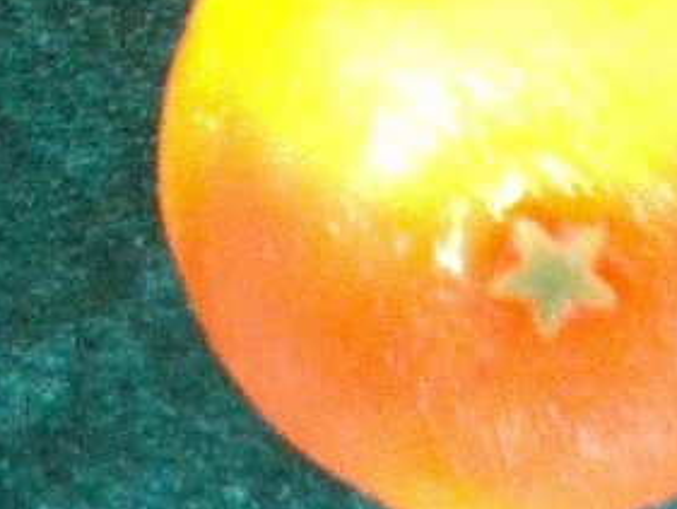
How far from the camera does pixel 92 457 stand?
0.208 metres

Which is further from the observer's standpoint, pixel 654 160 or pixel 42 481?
pixel 42 481

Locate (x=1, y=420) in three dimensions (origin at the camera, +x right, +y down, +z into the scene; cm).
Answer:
(-4.6, 2.2, 20.6)

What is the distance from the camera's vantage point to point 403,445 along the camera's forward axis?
0.141 metres

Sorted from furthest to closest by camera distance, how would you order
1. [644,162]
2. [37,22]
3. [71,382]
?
[71,382], [37,22], [644,162]

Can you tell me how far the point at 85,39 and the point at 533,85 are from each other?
2.90 inches

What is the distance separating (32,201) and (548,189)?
8.6cm

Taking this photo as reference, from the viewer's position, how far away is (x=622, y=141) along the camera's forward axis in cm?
12.8

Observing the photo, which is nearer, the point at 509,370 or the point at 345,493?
the point at 509,370

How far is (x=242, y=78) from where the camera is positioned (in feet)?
0.454

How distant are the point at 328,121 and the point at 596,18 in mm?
26

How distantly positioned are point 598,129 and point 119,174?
0.080 metres

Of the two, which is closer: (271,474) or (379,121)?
(379,121)

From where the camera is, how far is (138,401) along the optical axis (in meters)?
0.204

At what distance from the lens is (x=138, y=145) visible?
188 millimetres

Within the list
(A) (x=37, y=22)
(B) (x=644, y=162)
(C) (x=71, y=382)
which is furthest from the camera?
(C) (x=71, y=382)

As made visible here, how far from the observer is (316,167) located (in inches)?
5.29

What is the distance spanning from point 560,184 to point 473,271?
0.036 feet

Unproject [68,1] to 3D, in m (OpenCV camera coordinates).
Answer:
(-0.033, -0.031, 0.181)

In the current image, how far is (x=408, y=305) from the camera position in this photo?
0.134 meters

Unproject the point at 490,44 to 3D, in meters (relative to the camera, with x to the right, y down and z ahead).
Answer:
(0.013, -0.019, 0.129)

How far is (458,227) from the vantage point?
131mm
